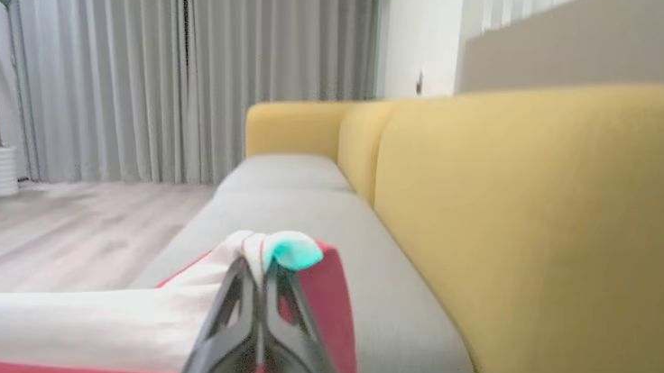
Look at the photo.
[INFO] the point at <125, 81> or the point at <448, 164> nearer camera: The point at <448, 164>
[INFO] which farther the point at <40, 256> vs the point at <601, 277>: The point at <40, 256>
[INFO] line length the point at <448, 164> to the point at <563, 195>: 13.0 inches
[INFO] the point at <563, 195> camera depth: 21.8 inches
